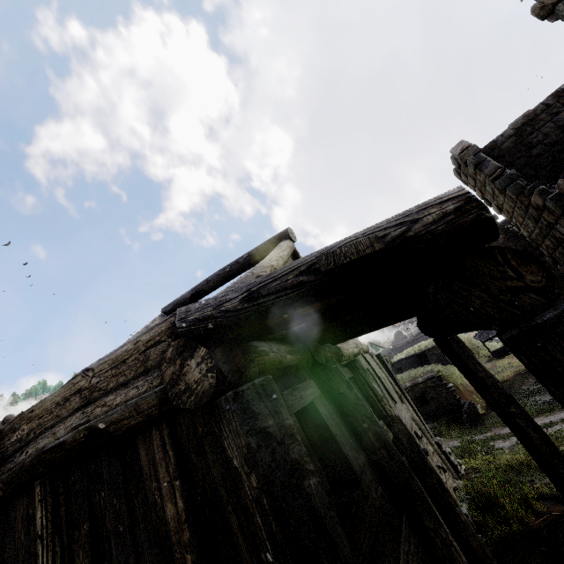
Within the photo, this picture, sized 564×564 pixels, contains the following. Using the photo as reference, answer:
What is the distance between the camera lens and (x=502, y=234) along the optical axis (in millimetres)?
15969

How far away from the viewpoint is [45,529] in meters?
2.60

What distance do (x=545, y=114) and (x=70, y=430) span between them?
1511 cm

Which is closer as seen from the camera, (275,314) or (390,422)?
(275,314)

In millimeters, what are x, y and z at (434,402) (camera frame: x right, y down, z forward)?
(10006, 7918, 18562)

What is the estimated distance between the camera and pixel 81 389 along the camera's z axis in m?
3.04

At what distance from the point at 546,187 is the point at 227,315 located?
9.32m

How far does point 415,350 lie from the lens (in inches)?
1321

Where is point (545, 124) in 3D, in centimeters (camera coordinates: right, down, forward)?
(909, -542, 971)

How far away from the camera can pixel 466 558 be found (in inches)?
188

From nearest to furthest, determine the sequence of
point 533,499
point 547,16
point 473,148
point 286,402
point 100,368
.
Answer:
point 286,402 < point 100,368 < point 547,16 < point 533,499 < point 473,148

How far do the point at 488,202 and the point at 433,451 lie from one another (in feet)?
29.2

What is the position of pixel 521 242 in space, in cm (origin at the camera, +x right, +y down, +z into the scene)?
(1310, -215, 1545)

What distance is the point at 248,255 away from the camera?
7.89 meters

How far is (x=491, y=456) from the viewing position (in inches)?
408

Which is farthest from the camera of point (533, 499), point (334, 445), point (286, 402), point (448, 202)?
point (533, 499)

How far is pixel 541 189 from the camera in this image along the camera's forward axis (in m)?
7.06

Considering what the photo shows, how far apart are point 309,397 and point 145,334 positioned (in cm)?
190

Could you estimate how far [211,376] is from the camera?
2152 mm

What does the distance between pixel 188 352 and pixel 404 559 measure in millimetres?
2985

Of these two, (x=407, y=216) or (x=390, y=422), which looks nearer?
(x=407, y=216)

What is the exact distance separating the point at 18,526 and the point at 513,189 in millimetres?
11961

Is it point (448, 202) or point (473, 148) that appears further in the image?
point (473, 148)
